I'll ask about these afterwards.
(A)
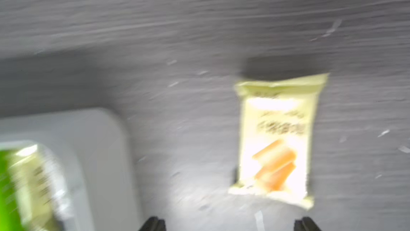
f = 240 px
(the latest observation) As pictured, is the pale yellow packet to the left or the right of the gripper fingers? Right
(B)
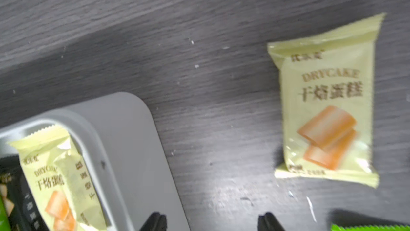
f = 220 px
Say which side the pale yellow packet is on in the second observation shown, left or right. Right
